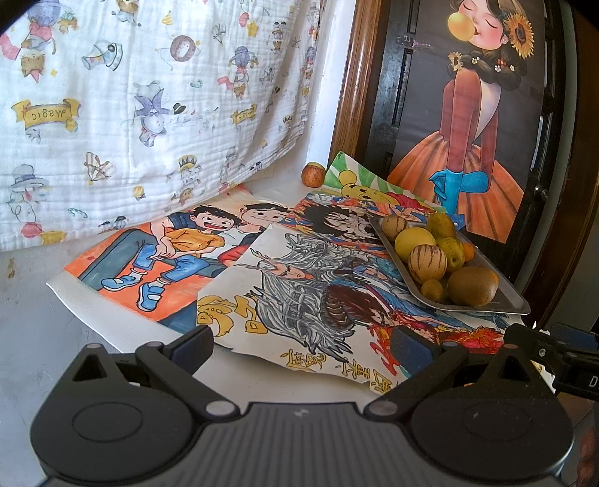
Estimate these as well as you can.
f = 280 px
Please tell me the depth of the printed cloth at (131, 112) as seen from the camera. Tell me briefly.
Answer:
Maybe 21.1 cm.
Is the surface at (312, 49) more in the foreground than the surface at (425, 163)?
Answer:
yep
What's the camera-distance offset of the surface at (365, 53) beyond the surface at (265, 127)? Tell me briefly.
Answer:
Approximately 12.1 cm.
Which is farther away in this picture, the surface at (410, 287) or the surface at (351, 171)? Tell me briefly.
Answer:
Looks like the surface at (351, 171).
how far between the printed cloth at (131, 112) and the surface at (365, 53)
Answer in a sentence.
Answer:
That's roughly 68.5 cm.
